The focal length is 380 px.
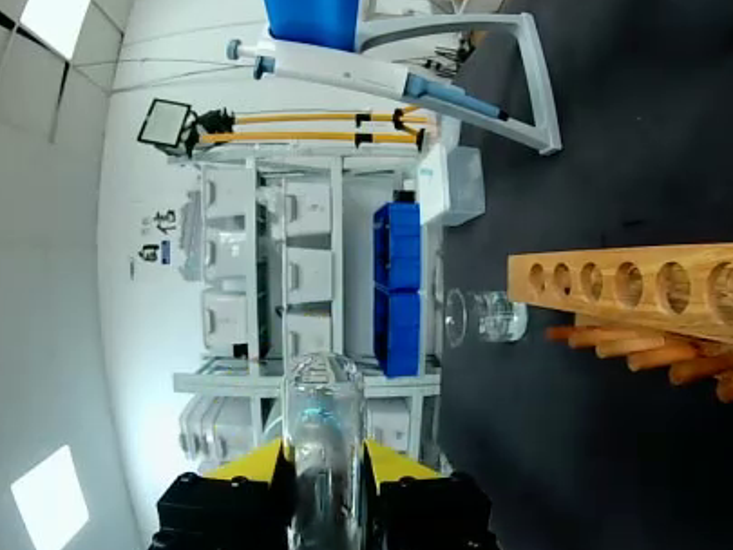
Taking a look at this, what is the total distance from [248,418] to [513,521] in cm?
179.4

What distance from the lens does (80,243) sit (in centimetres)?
202.0

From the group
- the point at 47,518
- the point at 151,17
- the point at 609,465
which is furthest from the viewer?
the point at 151,17

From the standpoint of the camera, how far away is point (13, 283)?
1.37 m

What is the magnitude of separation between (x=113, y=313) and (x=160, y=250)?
595 mm

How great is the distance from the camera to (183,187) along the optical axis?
227.5cm

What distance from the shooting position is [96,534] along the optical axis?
1.73 metres

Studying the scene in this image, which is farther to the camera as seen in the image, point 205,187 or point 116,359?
point 116,359

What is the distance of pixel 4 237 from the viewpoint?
129.4cm

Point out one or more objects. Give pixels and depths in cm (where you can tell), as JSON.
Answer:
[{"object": "glass beaker", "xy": [484, 319]}, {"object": "tube", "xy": [330, 498], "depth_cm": 9.9}, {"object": "rack", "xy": [681, 288]}]

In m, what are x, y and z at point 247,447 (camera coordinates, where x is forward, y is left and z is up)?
(1.839, 0.634, -0.932)

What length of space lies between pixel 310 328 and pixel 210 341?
51.4cm

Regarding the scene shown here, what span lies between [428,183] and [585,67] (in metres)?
0.34

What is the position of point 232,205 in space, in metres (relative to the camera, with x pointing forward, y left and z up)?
(1.800, 0.659, 0.356)

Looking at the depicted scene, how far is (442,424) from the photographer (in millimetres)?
720

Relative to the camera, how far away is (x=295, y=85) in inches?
91.60

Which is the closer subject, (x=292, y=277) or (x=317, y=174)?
(x=292, y=277)

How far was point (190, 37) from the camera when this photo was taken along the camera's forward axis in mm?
2257
